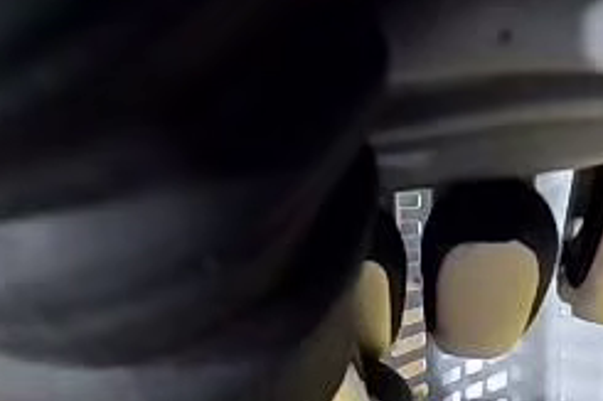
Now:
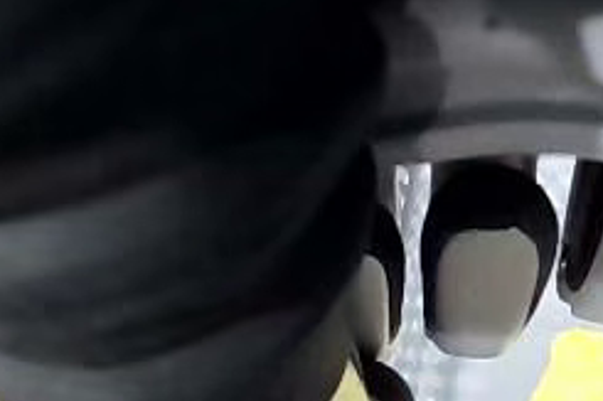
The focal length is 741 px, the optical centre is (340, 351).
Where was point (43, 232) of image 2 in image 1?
on the gripper
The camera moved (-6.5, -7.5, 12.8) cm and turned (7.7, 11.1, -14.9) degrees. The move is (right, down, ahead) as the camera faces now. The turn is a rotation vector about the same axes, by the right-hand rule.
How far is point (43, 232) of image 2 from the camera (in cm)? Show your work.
Match in image 1: it moves with the camera, so can't triangulate
Estimated depth: about 5.1 cm
